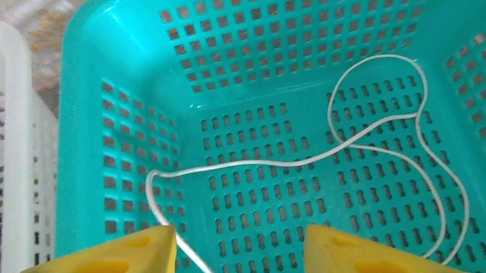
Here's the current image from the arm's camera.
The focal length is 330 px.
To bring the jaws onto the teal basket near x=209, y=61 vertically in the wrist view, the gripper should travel 0.3 inches up.
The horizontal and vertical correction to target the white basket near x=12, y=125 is 4.4 inches to the left and 0.0 inches up.
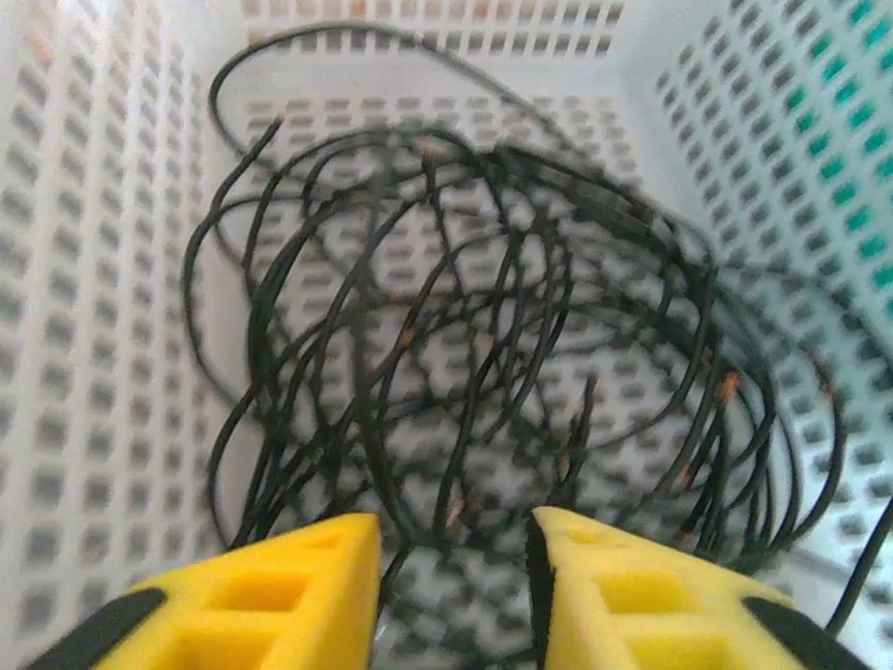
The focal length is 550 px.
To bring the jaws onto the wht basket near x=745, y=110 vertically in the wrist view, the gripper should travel 2.3 inches up.
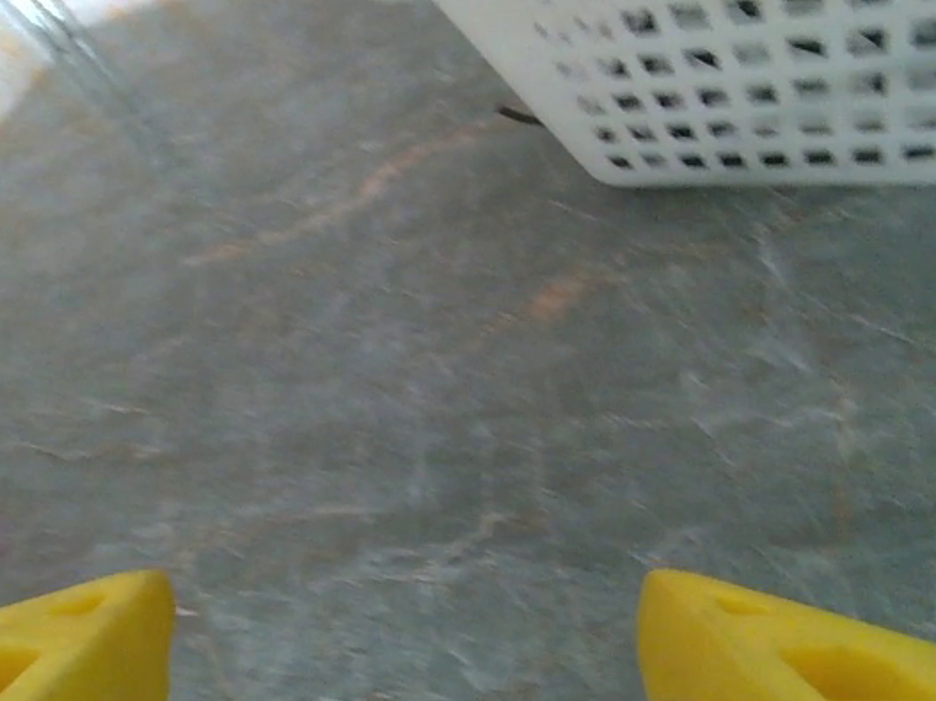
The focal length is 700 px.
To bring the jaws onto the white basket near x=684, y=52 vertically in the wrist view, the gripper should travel 2.5 inches up.
